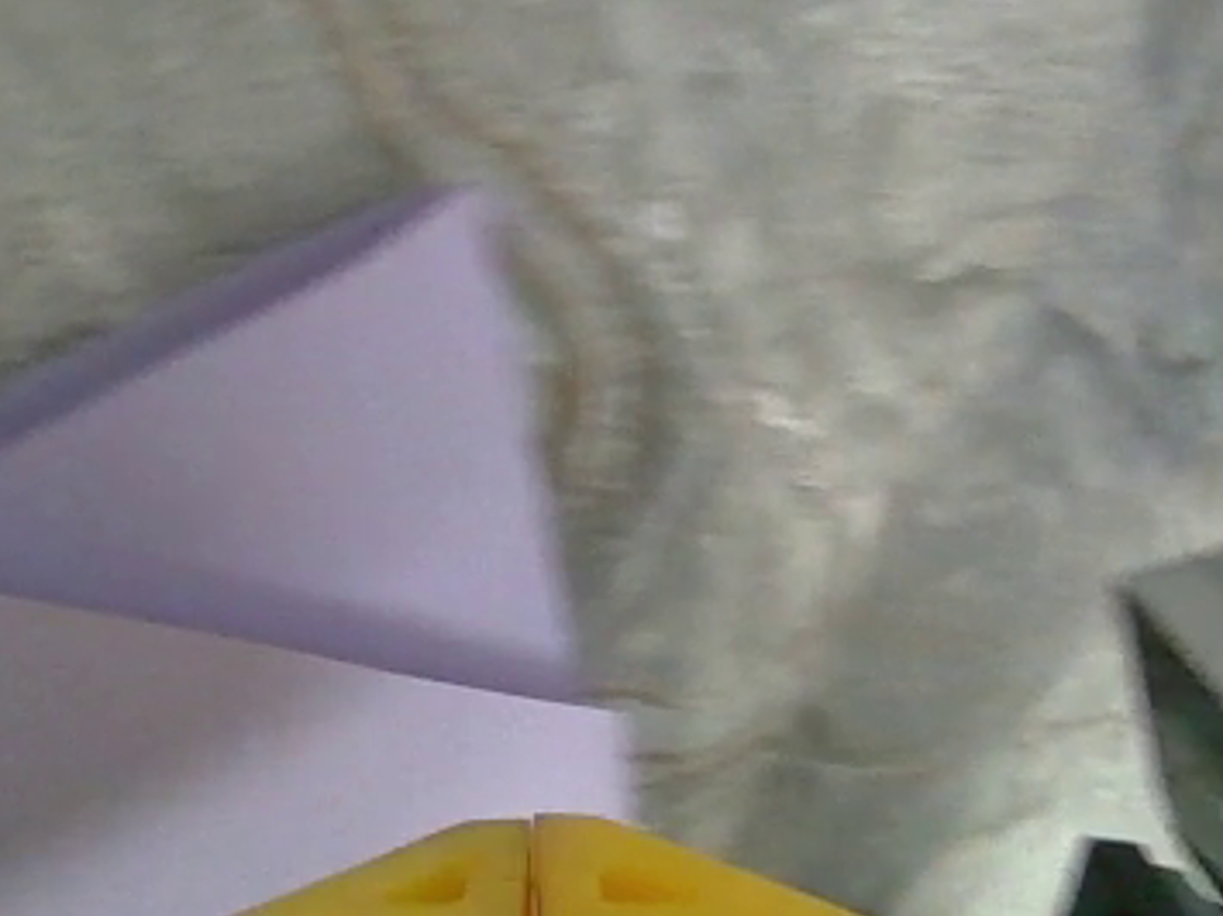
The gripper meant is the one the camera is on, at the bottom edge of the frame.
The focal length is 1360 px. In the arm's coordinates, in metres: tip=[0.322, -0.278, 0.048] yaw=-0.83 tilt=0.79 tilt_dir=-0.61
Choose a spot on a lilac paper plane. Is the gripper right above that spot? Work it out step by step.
Lilac paper plane: pixel (287, 463)
Going straight down, the gripper lands at: (268, 721)
Gap right in the picture ≈ 0.005 m
Gap up in the picture ≈ 0.021 m
Picture right, in the arm's axes = (cos(yaw), sin(yaw)) = (cos(-0.83), sin(-0.83)) = (0.675, -0.738)
Picture up, in the arm's axes = (-sin(yaw), cos(yaw)) = (0.738, 0.675)
Move = gap right × picture right + gap up × picture up = 0.005 × (0.675, -0.738) + 0.021 × (0.738, 0.675) = (0.019, 0.010) m
Target = tip + move = (0.322, -0.278) + (0.019, 0.010) = (0.341, -0.268) m
Length of the move = √(0.019² + 0.010²) = 0.021 m
Lined up (within 0.02 m)? 0.021 ≥ 0.02, so no
